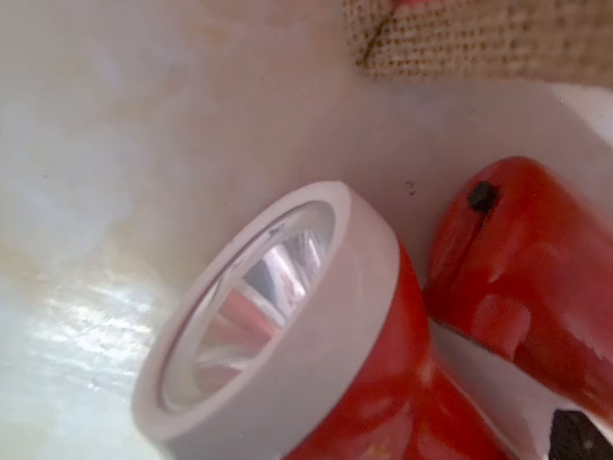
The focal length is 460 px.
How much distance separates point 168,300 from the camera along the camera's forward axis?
105 mm

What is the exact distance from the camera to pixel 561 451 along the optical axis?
84mm

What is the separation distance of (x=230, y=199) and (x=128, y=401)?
0.048m

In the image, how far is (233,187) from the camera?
9.9cm

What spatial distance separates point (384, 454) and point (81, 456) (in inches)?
2.94

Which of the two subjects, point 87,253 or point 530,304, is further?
point 87,253

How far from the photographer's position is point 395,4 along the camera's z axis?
0.264 feet

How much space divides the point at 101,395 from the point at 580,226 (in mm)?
104

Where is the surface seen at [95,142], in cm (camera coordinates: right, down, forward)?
(-3.8, -1.6, 9.4)

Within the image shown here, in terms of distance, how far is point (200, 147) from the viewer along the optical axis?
0.313 feet

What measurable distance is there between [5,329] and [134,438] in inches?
1.35

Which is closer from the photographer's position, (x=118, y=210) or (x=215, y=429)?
(x=215, y=429)

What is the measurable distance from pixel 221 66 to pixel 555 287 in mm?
74

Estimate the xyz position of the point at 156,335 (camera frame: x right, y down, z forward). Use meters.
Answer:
(-0.030, 0.020, 0.108)

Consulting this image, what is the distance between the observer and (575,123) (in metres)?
0.100

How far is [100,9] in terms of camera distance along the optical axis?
0.283 ft

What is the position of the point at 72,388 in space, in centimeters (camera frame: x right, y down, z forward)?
(-4.7, 3.0, 11.0)

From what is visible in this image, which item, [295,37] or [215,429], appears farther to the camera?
[295,37]

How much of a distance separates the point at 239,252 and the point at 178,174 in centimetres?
1.9

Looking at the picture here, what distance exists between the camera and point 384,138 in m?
0.097

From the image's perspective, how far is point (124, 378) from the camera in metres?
0.111
